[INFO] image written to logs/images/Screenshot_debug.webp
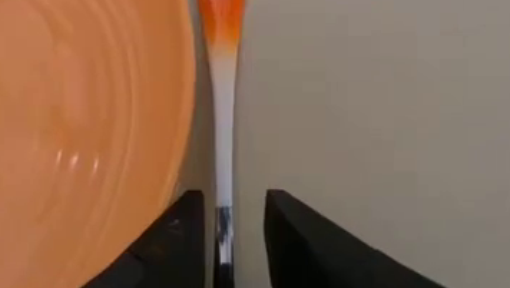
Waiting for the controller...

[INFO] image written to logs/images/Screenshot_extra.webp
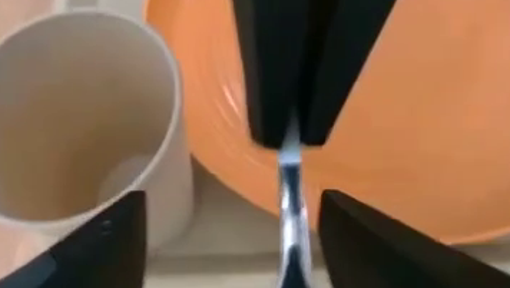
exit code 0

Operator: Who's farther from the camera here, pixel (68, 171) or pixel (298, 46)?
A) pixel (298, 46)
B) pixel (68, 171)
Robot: B) pixel (68, 171)
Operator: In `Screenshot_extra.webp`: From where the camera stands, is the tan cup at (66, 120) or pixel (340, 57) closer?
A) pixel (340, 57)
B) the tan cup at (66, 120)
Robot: A) pixel (340, 57)
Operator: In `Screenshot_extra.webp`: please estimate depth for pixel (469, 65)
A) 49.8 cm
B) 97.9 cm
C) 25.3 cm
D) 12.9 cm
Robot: C) 25.3 cm
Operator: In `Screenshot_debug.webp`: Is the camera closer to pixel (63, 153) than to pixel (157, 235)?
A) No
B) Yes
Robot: A) No
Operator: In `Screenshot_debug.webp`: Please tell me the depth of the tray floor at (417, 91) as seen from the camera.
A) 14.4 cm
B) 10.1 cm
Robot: A) 14.4 cm
